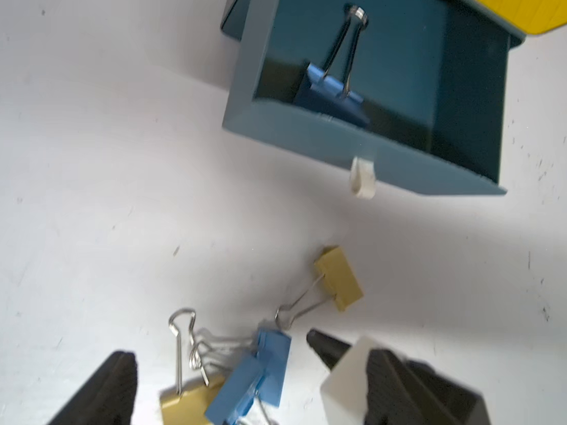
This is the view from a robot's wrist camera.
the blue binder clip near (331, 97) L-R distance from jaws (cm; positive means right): +5
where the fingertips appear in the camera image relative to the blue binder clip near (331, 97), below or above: below
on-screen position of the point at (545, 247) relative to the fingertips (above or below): above
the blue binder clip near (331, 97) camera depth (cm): 23
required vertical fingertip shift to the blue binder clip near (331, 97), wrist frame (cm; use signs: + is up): +2
